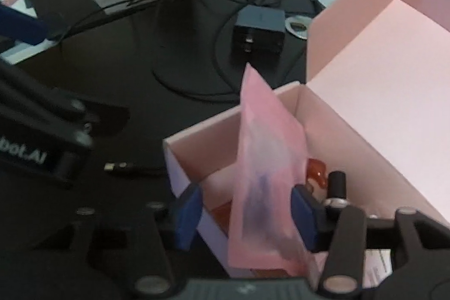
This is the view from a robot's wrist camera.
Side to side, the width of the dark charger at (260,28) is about 5.6 centimetres.
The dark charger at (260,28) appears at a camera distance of 33.6 centimetres.
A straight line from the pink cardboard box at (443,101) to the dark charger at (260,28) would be 20.9 centimetres long.
